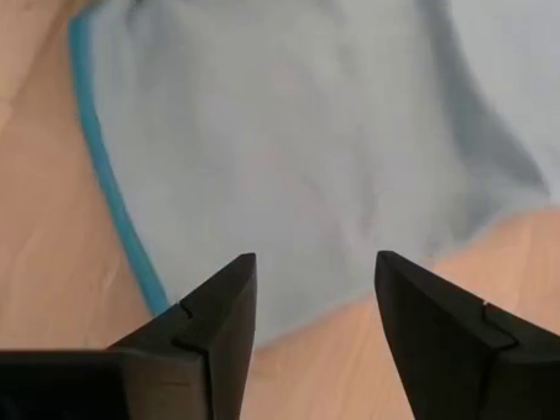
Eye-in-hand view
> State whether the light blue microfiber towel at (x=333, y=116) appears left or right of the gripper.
right
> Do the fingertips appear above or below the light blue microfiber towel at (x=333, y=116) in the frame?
below
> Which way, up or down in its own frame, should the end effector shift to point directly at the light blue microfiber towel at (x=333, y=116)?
up
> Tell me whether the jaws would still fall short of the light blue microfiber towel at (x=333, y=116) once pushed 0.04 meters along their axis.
yes
